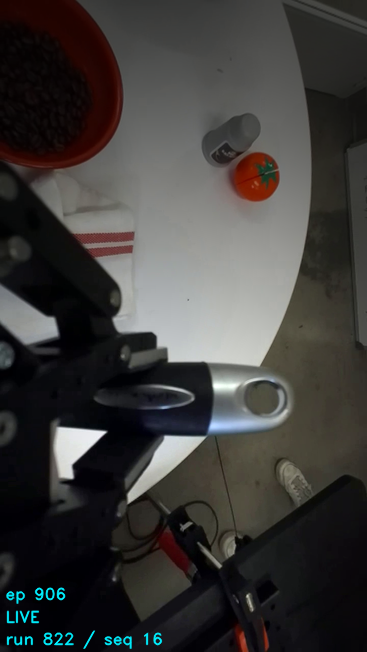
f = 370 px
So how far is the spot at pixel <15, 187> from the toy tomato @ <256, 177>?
About 427 millimetres
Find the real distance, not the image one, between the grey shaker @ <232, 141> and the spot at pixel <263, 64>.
About 166 millimetres
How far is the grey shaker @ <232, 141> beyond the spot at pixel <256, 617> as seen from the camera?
About 102 millimetres
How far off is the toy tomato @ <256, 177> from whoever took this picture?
About 459 millimetres
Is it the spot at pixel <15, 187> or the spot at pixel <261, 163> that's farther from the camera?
The spot at pixel <261, 163>
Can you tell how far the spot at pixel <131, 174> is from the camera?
About 429 millimetres
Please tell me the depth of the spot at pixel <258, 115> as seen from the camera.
About 505 millimetres
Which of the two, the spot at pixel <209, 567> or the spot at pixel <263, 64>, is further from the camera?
The spot at pixel <263, 64>
